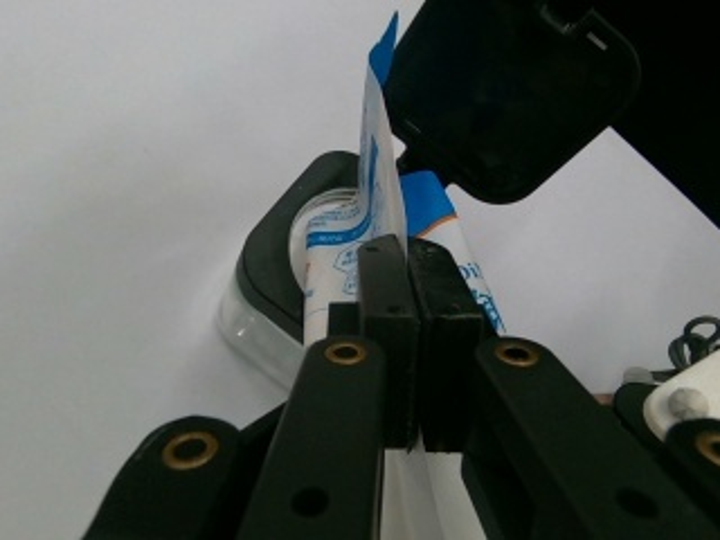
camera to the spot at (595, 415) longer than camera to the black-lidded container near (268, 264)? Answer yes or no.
No.
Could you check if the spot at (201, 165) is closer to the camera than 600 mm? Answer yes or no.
Yes.
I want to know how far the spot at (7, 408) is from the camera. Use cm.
18.6 cm.
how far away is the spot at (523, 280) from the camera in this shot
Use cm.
31.4 cm.
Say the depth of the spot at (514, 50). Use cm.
16.0 cm.
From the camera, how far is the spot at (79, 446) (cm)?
19.0 cm.
